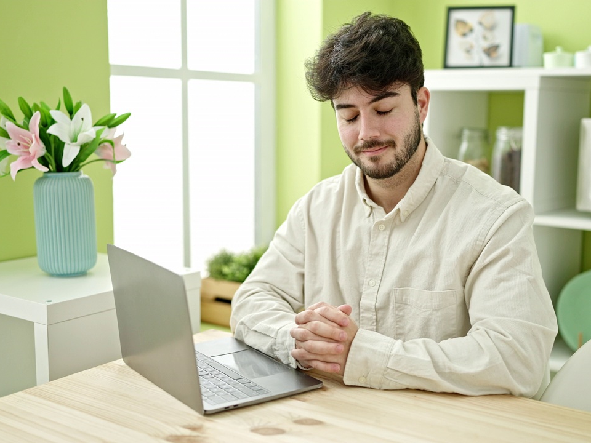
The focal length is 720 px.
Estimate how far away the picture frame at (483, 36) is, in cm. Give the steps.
Edges: (445, 37), (513, 37)
True size ≈ 24.6 cm
Apparent size = 513 - 445 = 68 px
Depth = focal length × true size / apparent size = 720 × 24.6 / 68 = 260.5 cm
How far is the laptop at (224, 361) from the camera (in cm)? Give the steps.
Edges: (109, 244), (304, 391)
True size ≈ 38.1 cm
Apparent size = √((304 - 109)² + (391 - 244)²) = 244 px
Depth = focal length × true size / apparent size = 720 × 38.1 / 244 = 112.4 cm
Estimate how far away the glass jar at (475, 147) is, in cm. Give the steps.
Edges: (483, 128), (483, 172)
True size ≈ 16.0 cm
Apparent size = 172 - 128 = 44 px
Depth = focal length × true size / apparent size = 720 × 16.0 / 44 = 261.8 cm
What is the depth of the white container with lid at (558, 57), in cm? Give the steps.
Edges: (543, 57), (573, 57)
True size ≈ 10.3 cm
Apparent size = 573 - 543 = 30 px
Depth = focal length × true size / apparent size = 720 × 10.3 / 30 = 247.2 cm
